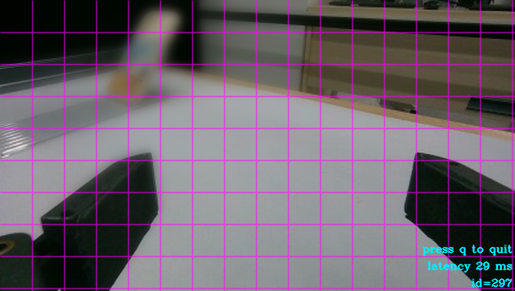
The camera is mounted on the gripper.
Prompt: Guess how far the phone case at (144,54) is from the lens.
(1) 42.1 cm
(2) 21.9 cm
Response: 1

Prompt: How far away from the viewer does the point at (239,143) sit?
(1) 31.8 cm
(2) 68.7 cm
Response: 1

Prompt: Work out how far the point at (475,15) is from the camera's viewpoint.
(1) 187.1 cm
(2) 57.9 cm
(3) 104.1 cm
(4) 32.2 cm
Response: 3

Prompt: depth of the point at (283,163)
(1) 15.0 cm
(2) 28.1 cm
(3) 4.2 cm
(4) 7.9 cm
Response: 2

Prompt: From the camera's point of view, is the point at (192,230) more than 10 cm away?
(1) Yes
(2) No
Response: 1

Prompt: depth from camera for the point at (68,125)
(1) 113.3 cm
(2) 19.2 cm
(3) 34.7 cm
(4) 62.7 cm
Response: 3

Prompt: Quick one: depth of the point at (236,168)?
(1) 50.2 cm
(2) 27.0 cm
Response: 2

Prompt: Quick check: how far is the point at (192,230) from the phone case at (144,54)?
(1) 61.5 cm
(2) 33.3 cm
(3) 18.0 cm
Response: 2

